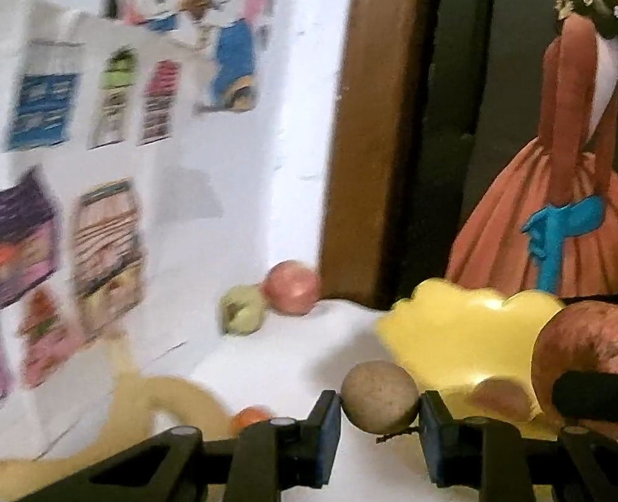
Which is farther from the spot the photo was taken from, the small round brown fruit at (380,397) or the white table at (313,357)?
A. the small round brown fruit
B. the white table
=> B.
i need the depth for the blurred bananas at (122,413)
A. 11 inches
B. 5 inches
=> A.
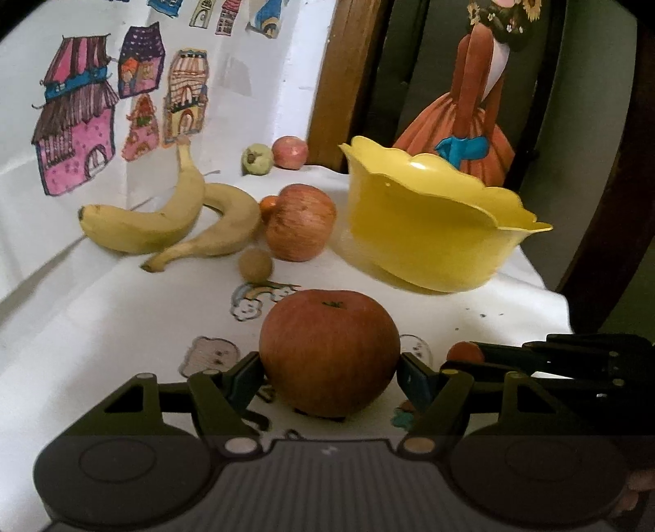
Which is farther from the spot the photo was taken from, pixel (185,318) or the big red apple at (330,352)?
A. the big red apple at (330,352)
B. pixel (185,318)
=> B.
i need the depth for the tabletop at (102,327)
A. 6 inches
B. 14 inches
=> A.
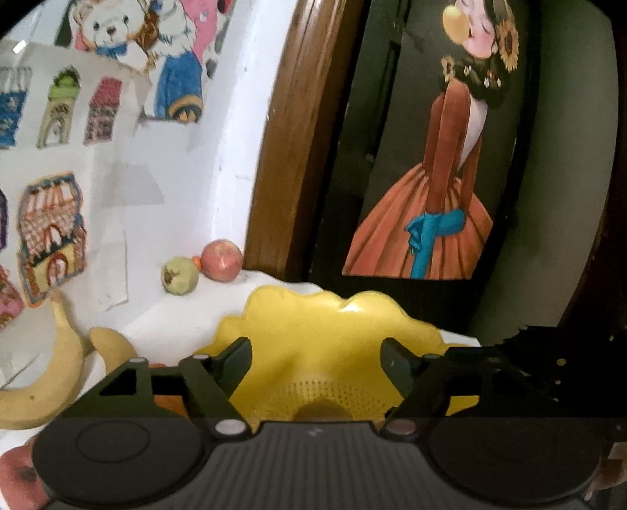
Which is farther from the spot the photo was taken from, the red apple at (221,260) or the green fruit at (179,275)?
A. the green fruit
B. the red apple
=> B.
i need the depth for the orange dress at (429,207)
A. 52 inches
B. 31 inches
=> B.
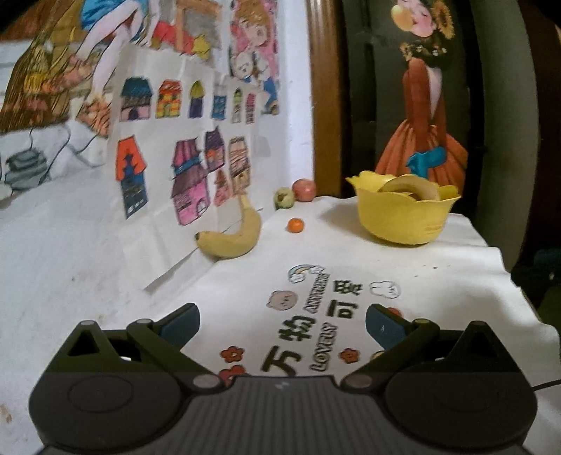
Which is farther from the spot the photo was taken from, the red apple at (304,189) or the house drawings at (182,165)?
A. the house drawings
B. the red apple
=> B.
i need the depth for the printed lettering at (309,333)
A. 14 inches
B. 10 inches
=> B.
